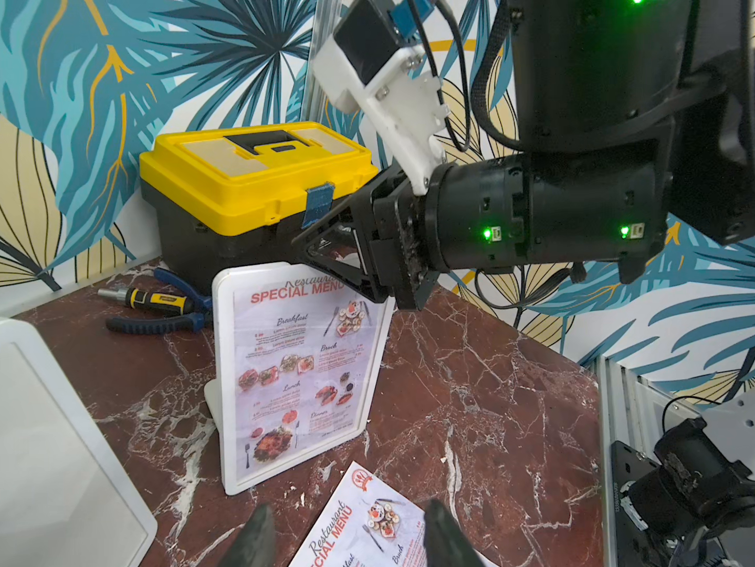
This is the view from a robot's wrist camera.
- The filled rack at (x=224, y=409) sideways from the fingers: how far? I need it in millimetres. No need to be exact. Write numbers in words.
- ninety-nine millimetres to the left
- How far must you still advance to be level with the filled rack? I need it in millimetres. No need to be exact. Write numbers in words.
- one hundred fifty-nine millimetres
